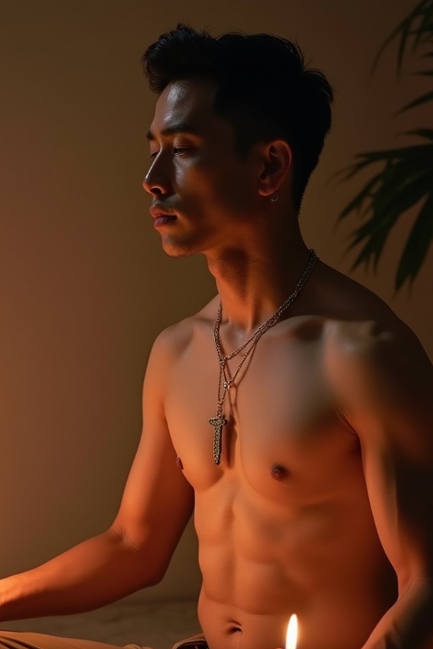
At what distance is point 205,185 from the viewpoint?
5.78 ft

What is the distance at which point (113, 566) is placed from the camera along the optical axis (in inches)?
78.0

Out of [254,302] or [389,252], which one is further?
[389,252]

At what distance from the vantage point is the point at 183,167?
5.81ft

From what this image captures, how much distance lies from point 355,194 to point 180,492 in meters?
1.57

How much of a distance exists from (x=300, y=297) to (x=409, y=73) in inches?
69.4

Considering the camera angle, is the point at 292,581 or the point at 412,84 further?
the point at 412,84

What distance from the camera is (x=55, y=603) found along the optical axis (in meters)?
1.93

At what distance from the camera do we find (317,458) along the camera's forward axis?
168 cm

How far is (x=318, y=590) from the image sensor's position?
1.70m

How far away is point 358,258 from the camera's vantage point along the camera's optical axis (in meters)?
3.26

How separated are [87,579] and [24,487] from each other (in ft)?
3.85

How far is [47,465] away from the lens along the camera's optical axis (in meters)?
3.12

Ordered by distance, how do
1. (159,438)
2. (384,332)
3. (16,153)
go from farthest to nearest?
1. (16,153)
2. (159,438)
3. (384,332)

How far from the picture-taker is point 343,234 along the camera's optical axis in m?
3.36

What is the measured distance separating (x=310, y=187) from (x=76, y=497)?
110cm

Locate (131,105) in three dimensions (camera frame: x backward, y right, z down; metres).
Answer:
(-3.12, -0.23, -0.59)

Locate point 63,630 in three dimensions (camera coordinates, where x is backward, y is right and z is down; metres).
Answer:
(-2.89, -0.39, 0.77)

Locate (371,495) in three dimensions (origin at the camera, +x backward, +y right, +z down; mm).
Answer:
(-1612, 216, 238)

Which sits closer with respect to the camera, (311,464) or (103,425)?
(311,464)

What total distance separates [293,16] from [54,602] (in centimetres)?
194

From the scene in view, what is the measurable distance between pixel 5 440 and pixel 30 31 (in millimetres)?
1078

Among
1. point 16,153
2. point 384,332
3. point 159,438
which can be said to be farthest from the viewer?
point 16,153
